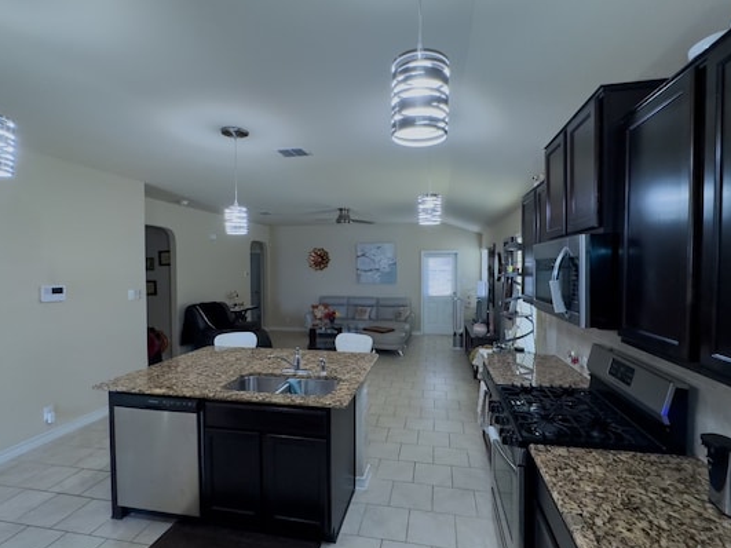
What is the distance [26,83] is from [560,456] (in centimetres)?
329

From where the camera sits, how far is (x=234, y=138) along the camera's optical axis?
318 centimetres

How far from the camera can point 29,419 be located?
3473 mm

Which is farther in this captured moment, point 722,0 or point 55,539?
point 55,539

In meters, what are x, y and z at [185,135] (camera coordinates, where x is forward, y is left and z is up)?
(3.12, 1.42, 1.09)

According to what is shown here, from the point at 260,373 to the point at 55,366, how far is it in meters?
2.41

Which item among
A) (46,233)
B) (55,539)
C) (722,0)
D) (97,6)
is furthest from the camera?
(46,233)

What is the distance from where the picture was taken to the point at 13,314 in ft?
11.0

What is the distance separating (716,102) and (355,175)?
11.8 ft

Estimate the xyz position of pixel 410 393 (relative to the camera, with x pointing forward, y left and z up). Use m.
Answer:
(5.03, -0.59, -1.54)

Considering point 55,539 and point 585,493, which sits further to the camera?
point 55,539

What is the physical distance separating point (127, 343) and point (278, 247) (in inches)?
215

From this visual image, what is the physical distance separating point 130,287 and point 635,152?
490cm

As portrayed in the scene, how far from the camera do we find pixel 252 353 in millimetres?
3366

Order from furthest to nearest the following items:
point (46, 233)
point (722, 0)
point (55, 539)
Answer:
point (46, 233) → point (55, 539) → point (722, 0)

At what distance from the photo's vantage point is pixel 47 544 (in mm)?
2290

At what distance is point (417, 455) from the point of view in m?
3.38

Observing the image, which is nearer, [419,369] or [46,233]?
[46,233]

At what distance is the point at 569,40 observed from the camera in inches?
63.2

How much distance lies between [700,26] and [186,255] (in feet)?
22.1

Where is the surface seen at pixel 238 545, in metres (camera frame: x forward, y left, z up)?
(2.27, 0.74, -1.59)

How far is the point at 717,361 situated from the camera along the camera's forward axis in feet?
3.29

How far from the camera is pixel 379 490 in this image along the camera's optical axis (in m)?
2.84
